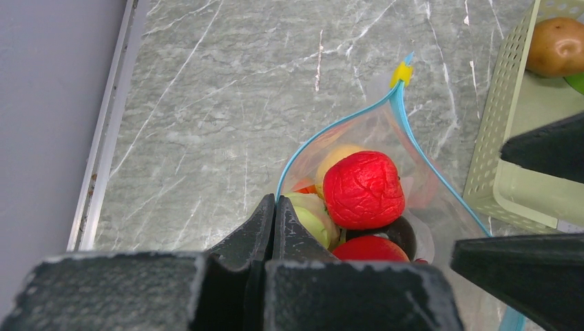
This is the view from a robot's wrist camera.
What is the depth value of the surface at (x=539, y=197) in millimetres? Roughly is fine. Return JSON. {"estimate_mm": 374}
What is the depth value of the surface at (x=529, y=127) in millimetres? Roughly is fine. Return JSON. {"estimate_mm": 400}
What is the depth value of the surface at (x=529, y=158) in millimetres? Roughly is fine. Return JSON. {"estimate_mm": 141}
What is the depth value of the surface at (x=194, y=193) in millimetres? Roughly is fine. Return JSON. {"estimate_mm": 391}
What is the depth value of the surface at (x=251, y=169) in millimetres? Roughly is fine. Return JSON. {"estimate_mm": 397}
